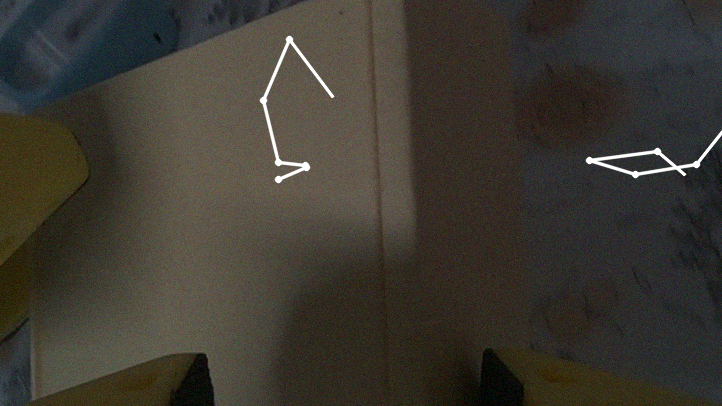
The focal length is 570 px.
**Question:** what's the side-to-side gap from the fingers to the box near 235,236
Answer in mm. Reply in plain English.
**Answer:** Just about 22 millimeters to the left.

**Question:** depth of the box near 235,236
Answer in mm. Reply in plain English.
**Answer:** Estimated at 113 millimeters.

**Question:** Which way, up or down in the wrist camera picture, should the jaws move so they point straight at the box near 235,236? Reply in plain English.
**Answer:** Move up in the image.

